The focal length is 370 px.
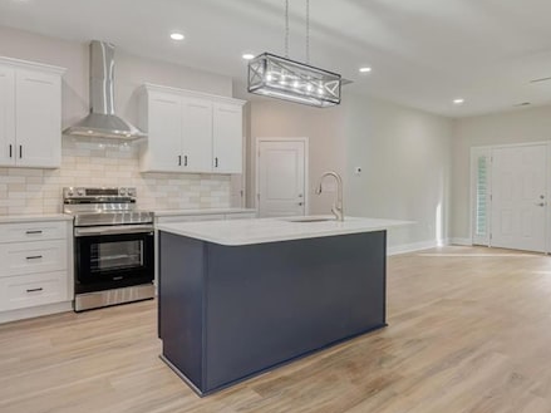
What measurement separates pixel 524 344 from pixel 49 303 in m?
4.15

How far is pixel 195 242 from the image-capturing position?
2.26m

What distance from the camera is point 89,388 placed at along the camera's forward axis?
7.62ft

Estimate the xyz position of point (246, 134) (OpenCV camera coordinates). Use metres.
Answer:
(-0.51, -1.25, 6.31)

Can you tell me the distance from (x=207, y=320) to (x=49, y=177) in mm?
2803

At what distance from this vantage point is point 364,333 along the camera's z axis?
3.22 m

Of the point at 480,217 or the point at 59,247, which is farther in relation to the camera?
the point at 480,217

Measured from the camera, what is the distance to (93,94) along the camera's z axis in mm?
3981

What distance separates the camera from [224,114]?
4.89m

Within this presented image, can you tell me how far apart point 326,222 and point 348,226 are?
0.31 meters

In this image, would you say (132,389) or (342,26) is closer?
(132,389)

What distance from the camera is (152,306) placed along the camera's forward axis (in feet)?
12.7

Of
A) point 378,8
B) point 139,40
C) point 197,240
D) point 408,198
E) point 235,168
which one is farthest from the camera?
point 408,198

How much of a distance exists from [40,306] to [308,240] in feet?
8.93

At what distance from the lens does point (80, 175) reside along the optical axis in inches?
161

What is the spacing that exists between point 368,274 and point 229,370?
4.83ft

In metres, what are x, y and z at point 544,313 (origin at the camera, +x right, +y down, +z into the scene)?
(2.64, 1.04, 3.84)

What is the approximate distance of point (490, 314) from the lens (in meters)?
3.78

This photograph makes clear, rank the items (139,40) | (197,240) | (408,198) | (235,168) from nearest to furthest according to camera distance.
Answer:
(197,240)
(139,40)
(235,168)
(408,198)

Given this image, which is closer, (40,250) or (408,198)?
(40,250)

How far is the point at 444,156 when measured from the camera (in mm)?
8275

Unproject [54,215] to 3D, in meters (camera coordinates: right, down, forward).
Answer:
(-2.30, 0.09, 3.76)

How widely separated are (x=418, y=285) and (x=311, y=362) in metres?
2.64
